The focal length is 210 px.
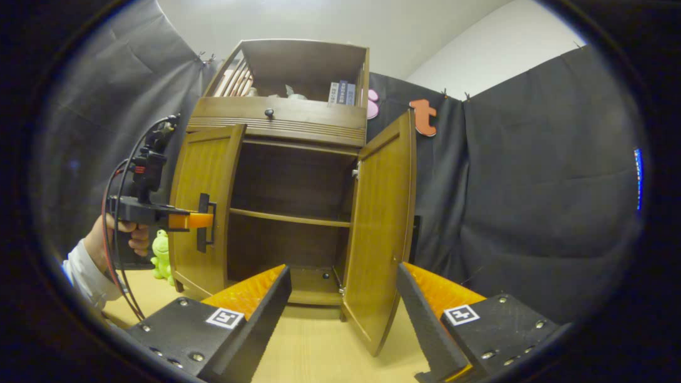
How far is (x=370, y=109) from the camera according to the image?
39.69 inches

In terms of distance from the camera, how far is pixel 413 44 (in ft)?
5.308

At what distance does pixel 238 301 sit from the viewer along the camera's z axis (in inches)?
3.37

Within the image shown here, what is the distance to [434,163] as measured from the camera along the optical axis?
103.6cm

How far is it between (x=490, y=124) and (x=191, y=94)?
1.748 m

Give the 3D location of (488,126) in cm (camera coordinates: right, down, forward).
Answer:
(89.6, -43.4, 91.3)

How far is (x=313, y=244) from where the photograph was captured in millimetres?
852

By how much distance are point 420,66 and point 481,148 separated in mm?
1844

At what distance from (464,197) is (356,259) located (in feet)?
2.908

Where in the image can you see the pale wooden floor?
[316,355]

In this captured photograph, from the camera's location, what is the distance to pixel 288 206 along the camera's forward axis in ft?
2.734

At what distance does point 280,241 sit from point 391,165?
2.212ft

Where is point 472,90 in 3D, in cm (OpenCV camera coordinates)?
(102.6, -87.9, 112.4)

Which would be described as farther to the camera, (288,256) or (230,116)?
(288,256)

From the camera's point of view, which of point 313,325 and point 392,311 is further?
point 313,325

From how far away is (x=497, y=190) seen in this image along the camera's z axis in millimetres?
809

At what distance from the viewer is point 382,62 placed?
208.3cm

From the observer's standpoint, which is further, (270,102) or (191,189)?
(270,102)

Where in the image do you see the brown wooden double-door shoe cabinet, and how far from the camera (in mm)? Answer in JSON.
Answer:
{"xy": [291, 204], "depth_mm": 835}
